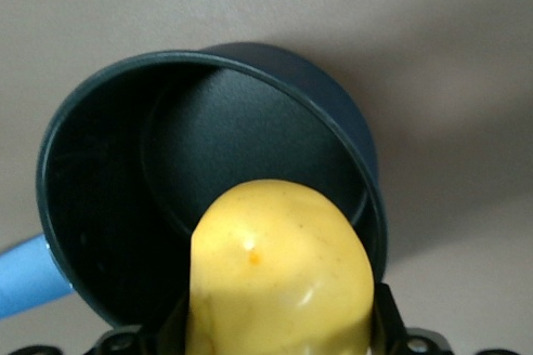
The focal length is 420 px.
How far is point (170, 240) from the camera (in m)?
0.272
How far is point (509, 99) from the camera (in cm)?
23.1
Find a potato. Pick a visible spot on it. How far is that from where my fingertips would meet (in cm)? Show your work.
Where the fingertips would meet: at (283, 302), depth ≈ 16.4 cm
Potato: at (278, 327), depth ≈ 12.4 cm
Forward = object depth - fingertip depth = 12.4 - 16.4 = -4.0 cm
Right of the fingertips ≈ 0.1 cm
Down from the fingertips ≈ -0.7 cm
Straight-line distance = √(forward² + right² + down²) = √((-4.0)² + 0.1² + (-0.7)²) = 4.1 cm
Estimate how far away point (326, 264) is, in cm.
12.9
